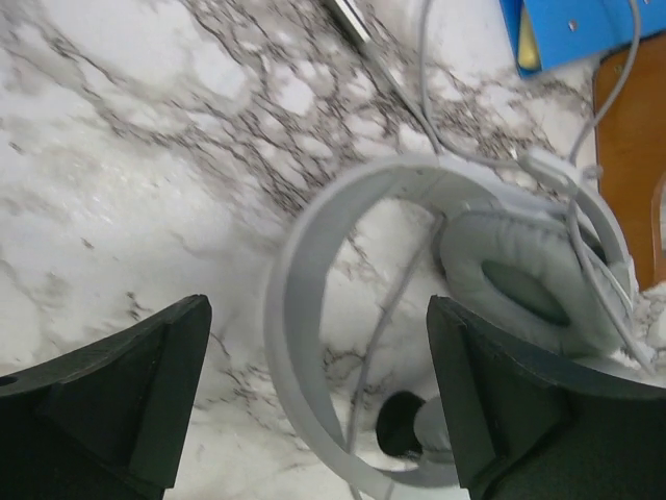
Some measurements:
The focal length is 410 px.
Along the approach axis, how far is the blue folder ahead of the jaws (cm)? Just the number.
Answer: 23.5
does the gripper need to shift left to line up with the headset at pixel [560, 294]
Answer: no
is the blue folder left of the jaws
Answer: no
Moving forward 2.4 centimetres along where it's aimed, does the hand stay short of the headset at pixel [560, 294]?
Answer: yes
